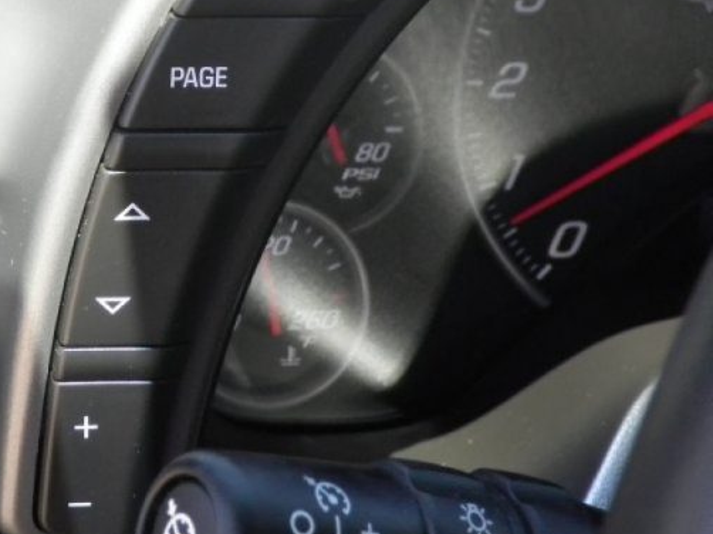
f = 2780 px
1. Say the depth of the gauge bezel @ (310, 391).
572 millimeters
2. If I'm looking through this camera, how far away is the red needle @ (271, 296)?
568 millimeters
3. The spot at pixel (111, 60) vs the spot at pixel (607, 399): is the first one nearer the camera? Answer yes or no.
yes
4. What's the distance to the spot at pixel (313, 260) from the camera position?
571 millimeters
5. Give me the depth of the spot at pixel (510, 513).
408 millimeters
